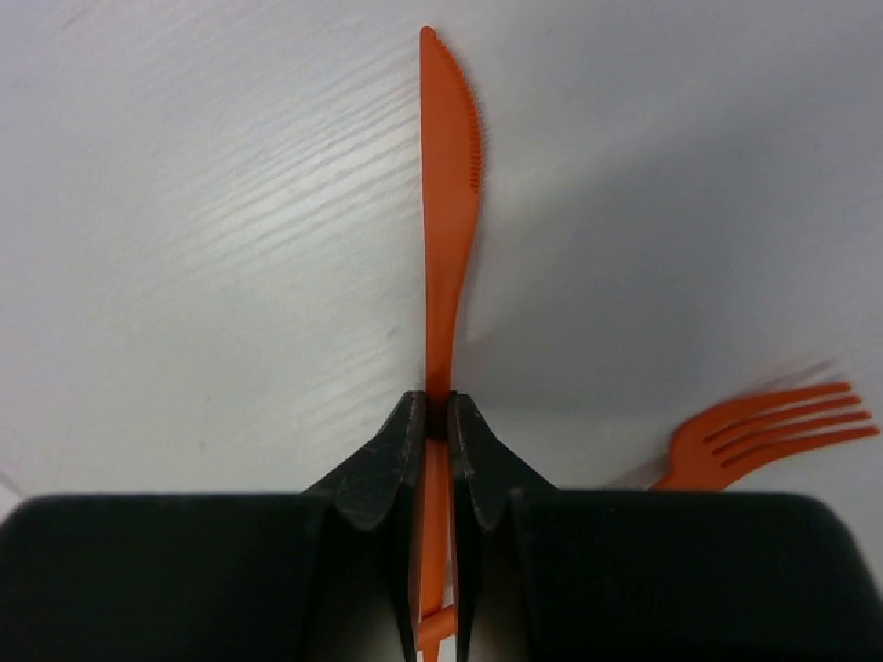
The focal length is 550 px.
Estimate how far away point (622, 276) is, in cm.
13.6
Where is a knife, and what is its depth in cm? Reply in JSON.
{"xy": [451, 181], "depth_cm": 12.6}
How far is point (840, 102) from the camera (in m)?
0.117
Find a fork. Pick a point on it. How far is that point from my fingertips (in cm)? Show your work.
Where the fingertips would meet: at (436, 404), depth ≈ 14.9 cm
Fork: at (773, 429), depth ≈ 14.2 cm
Forward = object depth - fingertip depth = 14.2 - 14.9 = -0.7 cm
Right of the fingertips ≈ 8.9 cm
Down from the fingertips ≈ 0.6 cm
Distance = √(forward² + right² + down²) = √((-0.7)² + 8.9² + 0.6²) = 8.9 cm
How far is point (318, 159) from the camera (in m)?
0.134
